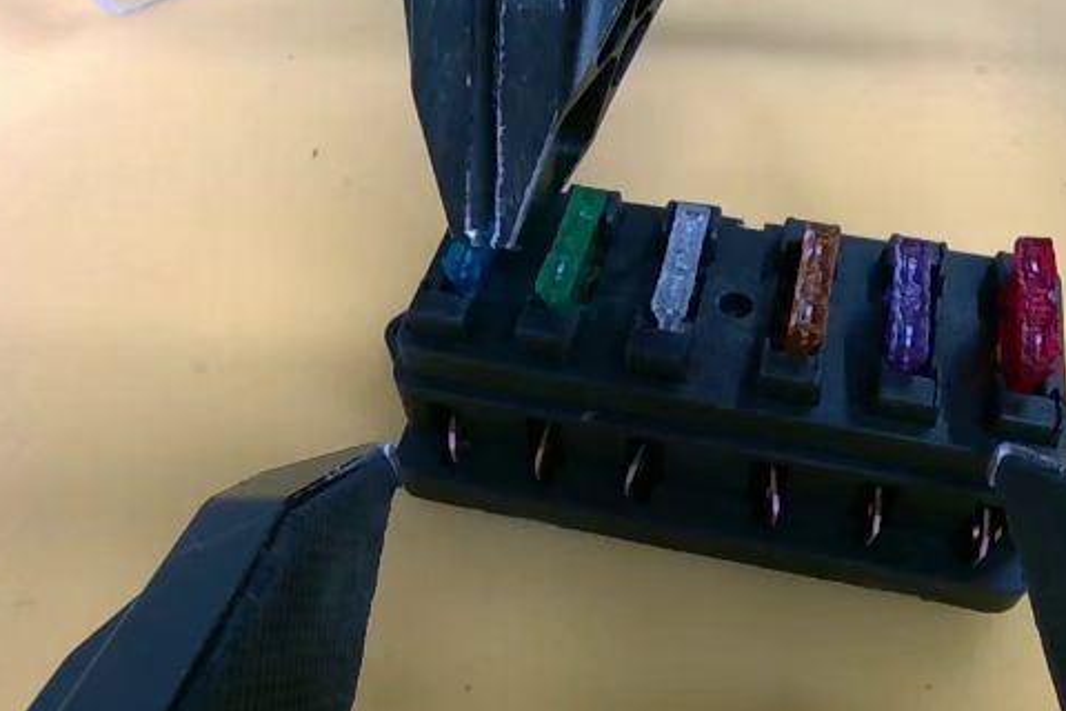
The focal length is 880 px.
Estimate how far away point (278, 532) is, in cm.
7.3
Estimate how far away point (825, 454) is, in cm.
11.6
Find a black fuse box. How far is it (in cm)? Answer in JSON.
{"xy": [700, 441], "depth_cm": 11.7}
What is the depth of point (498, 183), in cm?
11.2
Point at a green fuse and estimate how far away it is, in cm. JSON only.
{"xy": [562, 276], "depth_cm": 11.8}
